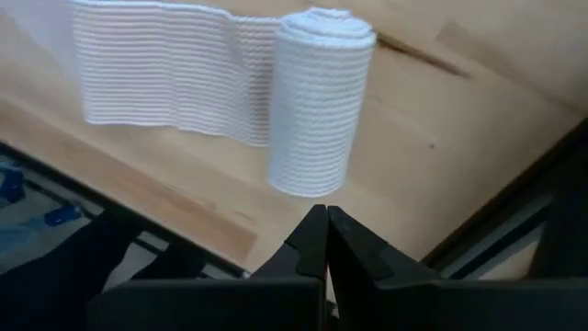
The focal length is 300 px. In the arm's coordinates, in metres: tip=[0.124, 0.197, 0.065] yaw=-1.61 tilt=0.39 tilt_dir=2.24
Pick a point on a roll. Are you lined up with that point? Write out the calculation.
Roll: at (325, 39)
Going straight down, the gripper lands at: (356, 126)
Gap right in the picture: about -0.012 m
Gap up in the picture: about 0.053 m
Picture right, in the arm's axes = (cos(yaw), sin(yaw)) = (cos(-1.61), sin(-1.61)) = (-0.039, -0.999)
Picture up, in the arm's axes = (-sin(yaw), cos(yaw)) = (0.999, -0.039)
Move = gap right * picture right + gap up * picture up = -0.012 * (-0.039, -0.999) + 0.053 * (0.999, -0.039) = (0.053, 0.010) m
Target = tip + move = (0.124, 0.197) + (0.053, 0.010) = (0.177, 0.207) m
Distance to move = sqrt(0.053^2 + 0.010^2) = 0.054 m
Lined up (within 0.02 m)? 0.054 >= 0.02, so no
